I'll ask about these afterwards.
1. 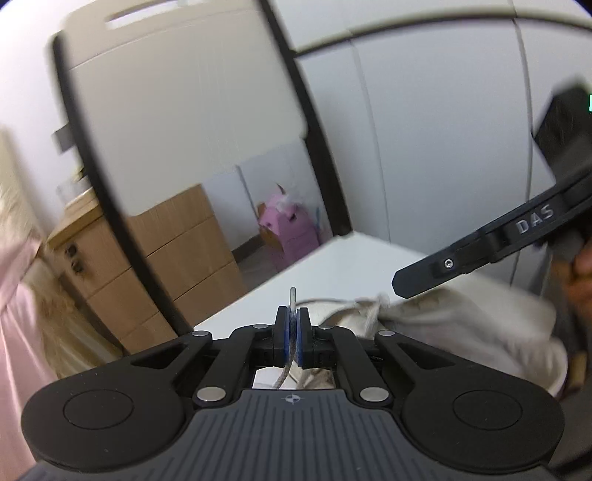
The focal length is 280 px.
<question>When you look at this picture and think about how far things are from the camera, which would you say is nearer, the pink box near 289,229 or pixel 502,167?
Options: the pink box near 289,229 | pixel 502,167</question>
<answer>pixel 502,167</answer>
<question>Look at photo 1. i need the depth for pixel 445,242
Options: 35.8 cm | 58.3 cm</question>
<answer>58.3 cm</answer>
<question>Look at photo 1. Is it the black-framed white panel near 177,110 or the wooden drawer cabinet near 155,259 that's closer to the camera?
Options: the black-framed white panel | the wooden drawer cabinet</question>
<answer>the black-framed white panel</answer>
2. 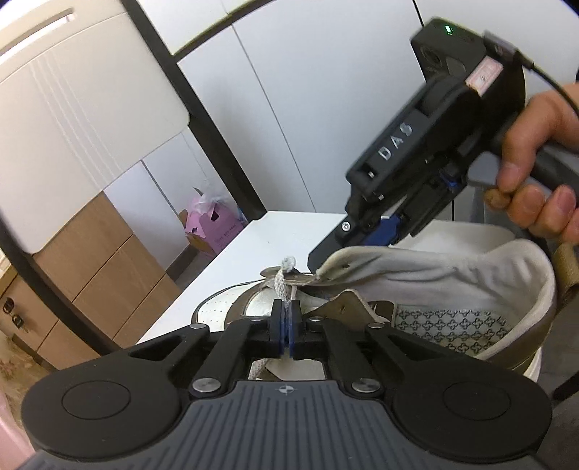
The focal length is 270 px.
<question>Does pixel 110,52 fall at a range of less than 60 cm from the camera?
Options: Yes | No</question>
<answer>Yes</answer>
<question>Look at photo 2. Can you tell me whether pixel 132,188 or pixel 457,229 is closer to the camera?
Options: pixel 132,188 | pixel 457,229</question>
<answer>pixel 457,229</answer>
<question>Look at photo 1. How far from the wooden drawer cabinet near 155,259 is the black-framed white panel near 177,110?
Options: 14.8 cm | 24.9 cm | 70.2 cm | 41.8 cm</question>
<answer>41.8 cm</answer>
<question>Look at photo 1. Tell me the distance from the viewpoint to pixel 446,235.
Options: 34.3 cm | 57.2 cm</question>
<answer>57.2 cm</answer>
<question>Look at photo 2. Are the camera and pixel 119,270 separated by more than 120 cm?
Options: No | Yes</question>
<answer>No</answer>
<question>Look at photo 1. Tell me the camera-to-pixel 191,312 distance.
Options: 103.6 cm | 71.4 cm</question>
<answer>71.4 cm</answer>
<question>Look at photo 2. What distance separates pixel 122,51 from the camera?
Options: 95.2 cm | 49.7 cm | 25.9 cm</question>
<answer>25.9 cm</answer>
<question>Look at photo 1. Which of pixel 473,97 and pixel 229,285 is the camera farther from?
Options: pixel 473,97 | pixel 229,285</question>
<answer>pixel 229,285</answer>
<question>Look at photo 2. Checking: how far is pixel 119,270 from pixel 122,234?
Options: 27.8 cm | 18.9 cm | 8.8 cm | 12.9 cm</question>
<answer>8.8 cm</answer>
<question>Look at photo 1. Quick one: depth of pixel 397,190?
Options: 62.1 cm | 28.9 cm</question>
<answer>62.1 cm</answer>
